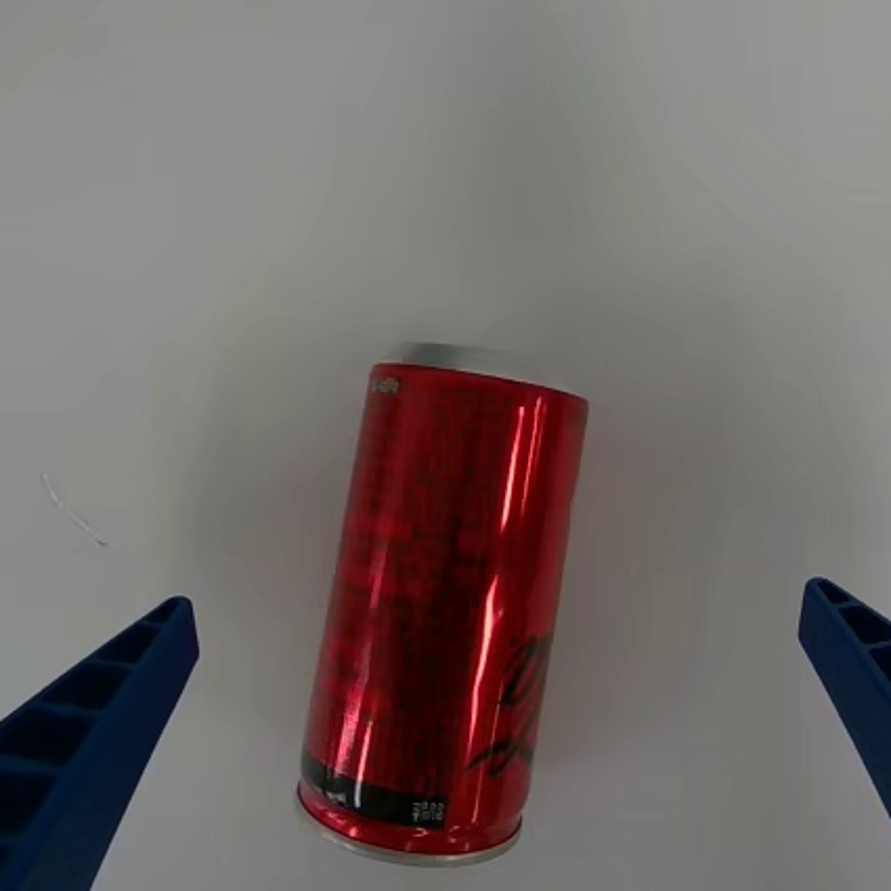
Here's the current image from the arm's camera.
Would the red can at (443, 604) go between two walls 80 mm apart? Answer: Yes
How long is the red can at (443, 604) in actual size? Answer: 120 mm
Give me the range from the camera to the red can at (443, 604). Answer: 167 mm
